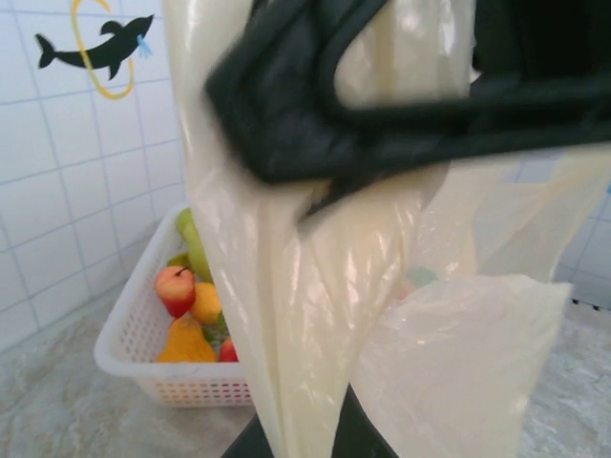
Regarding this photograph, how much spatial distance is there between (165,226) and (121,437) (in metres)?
0.270

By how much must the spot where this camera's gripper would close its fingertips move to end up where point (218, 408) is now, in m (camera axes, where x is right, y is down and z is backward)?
(-0.095, 0.161, -0.310)

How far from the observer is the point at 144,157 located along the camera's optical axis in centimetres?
59.4

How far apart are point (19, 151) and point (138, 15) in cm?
24.7

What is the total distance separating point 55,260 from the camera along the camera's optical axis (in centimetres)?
51.0

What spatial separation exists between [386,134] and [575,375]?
57.6 centimetres

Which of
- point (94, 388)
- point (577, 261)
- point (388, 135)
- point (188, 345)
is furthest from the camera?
point (577, 261)

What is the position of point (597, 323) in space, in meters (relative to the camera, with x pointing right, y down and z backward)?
(0.441, 0.140, -0.557)

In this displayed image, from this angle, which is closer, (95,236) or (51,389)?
(51,389)

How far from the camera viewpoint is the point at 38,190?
1.531 feet

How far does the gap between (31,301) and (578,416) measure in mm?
688

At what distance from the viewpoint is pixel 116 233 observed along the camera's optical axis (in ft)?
1.921

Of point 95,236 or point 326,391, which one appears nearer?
point 326,391

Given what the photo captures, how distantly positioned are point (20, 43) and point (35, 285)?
29.7cm

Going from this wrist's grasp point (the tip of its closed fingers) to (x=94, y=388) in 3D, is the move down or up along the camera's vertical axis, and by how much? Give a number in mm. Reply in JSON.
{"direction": "down", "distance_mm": 145}

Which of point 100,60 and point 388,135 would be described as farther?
point 100,60

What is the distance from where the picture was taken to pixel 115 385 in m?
0.423

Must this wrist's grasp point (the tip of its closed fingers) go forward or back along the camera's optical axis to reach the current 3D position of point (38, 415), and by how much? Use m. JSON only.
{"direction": "forward", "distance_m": 0.292}

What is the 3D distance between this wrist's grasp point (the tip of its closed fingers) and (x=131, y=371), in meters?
0.279

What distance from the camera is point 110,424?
0.383 meters

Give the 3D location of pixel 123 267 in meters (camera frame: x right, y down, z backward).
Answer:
(-0.298, 0.061, -0.614)

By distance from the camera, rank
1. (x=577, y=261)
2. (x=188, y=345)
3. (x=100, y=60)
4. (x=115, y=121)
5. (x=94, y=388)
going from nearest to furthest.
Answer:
(x=188, y=345)
(x=94, y=388)
(x=100, y=60)
(x=115, y=121)
(x=577, y=261)

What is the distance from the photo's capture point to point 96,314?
522mm

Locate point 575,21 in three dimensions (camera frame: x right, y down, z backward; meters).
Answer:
(0.054, -0.042, -0.074)

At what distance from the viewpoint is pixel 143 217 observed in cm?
62.4

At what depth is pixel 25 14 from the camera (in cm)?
40.7

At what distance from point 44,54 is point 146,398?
1.354 ft
